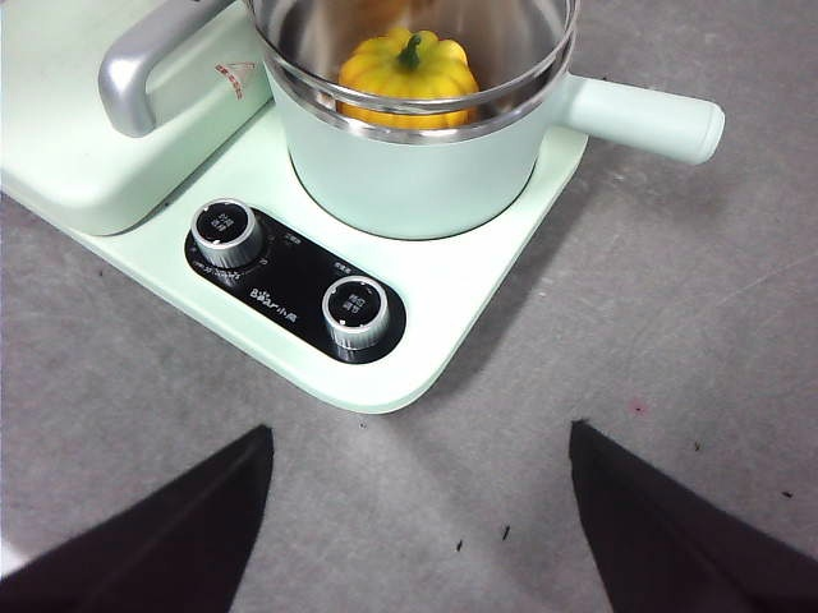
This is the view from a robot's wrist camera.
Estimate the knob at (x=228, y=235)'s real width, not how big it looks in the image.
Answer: 0.032 metres.
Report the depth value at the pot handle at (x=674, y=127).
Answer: 0.288 metres.
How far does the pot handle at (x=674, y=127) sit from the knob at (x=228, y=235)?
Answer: 0.233 metres.
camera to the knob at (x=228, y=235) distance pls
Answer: 0.301 metres.
